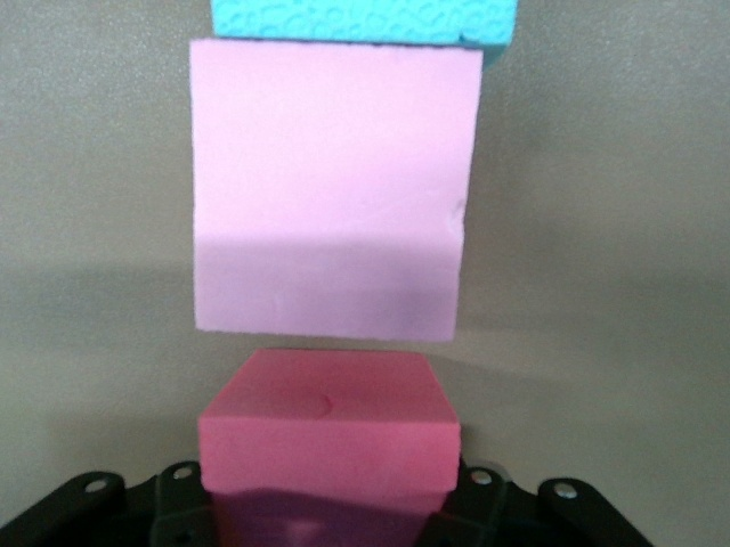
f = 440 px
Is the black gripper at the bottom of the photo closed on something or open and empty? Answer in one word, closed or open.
Closed

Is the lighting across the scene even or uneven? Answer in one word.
Uneven

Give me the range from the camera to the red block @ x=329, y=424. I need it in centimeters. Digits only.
9.7

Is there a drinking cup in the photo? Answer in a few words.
No, there's no cup.

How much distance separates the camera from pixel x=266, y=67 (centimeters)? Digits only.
9.1

